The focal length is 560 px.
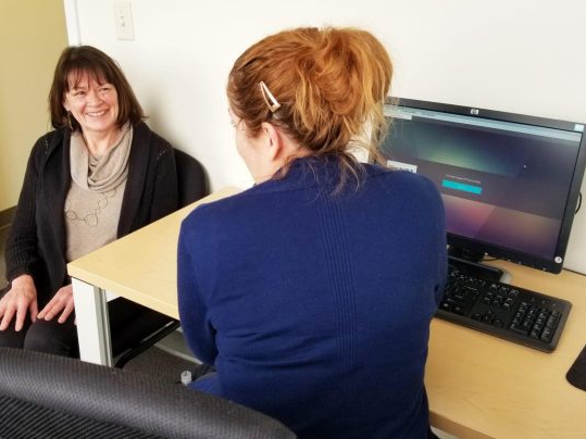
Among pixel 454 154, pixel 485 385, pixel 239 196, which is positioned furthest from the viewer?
pixel 454 154

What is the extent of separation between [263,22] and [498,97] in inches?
26.8

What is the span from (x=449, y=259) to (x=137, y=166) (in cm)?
94

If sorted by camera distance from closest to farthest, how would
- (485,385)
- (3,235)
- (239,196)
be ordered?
(239,196)
(485,385)
(3,235)

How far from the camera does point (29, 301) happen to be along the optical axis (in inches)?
64.4

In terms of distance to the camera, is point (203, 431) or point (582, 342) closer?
point (203, 431)

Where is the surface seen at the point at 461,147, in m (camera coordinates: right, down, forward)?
(0.38, -0.16, 1.29)

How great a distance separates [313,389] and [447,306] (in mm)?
475

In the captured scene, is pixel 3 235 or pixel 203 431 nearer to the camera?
pixel 203 431

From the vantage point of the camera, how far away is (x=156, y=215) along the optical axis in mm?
1731

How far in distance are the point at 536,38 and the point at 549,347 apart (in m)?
0.67

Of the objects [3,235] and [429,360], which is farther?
[3,235]

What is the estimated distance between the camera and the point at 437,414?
95cm

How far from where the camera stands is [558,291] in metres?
1.31

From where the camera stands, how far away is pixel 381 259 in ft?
2.56

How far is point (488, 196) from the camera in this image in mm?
1291

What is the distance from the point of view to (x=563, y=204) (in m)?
1.21

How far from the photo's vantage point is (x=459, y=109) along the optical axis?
4.15 ft

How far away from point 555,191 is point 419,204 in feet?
1.74

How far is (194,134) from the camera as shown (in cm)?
188

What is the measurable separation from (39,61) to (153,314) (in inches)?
79.9

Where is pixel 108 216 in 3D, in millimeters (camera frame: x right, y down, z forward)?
(-569, -8, 1714)

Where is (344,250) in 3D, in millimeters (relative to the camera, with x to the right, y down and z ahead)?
(69, 42, 764)
